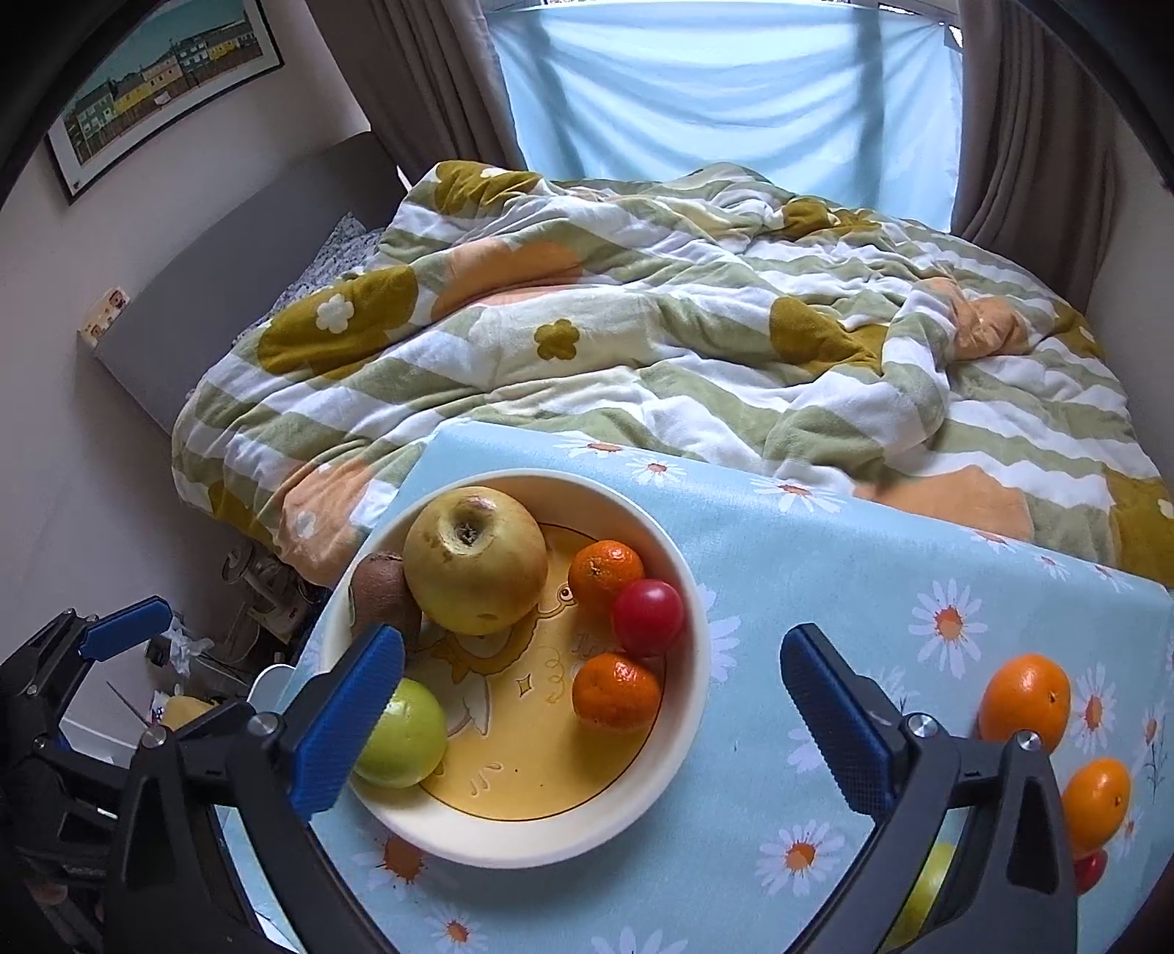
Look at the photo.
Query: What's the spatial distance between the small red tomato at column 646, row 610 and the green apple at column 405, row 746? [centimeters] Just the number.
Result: 11.9
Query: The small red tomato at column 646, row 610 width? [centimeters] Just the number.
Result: 3.0
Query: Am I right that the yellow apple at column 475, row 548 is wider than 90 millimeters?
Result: no
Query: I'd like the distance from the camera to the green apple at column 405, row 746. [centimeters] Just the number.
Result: 16.0
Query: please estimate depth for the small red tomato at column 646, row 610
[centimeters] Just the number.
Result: 17.9
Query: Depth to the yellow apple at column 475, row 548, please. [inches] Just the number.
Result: 7.5
